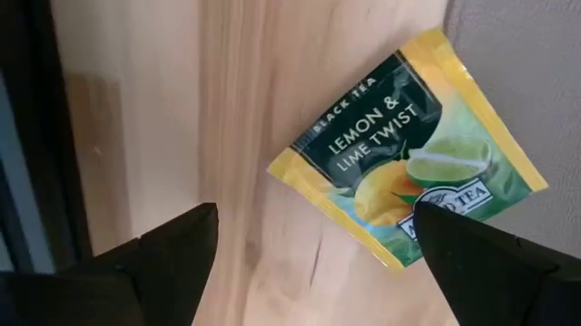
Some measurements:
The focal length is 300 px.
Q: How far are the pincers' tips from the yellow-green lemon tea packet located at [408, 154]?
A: 3.9cm.
